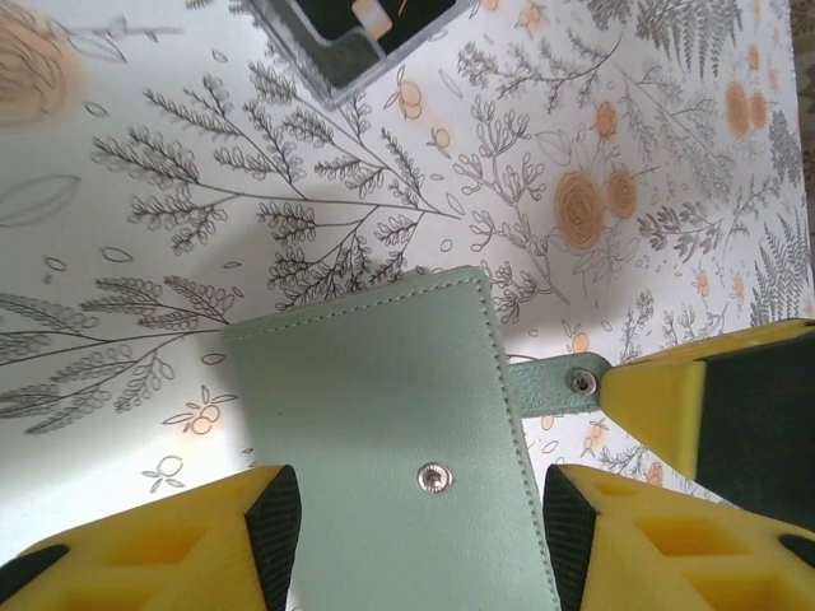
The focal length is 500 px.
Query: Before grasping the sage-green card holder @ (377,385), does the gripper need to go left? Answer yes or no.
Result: yes
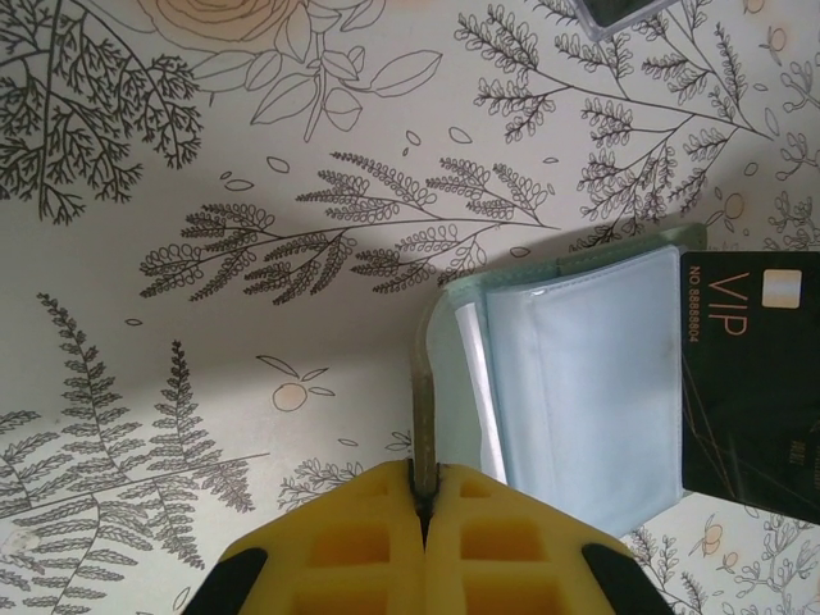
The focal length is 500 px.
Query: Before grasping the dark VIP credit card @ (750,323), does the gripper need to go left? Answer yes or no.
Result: no
